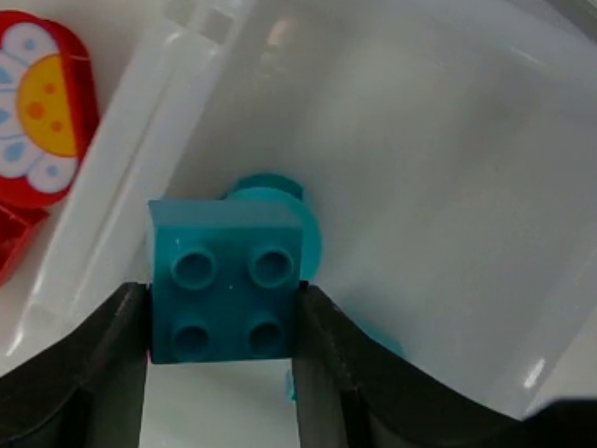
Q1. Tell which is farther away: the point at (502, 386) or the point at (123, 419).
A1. The point at (502, 386), by depth.

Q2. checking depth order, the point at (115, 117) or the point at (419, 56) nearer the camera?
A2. Going with the point at (115, 117).

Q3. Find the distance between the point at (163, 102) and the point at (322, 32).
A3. 3.5in or so.

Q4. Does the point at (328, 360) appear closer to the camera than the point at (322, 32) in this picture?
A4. Yes.

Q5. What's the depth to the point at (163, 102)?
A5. About 6.1in.

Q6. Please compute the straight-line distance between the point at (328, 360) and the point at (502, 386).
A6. approx 3.8in

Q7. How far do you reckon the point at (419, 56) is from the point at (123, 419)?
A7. approx 6.4in

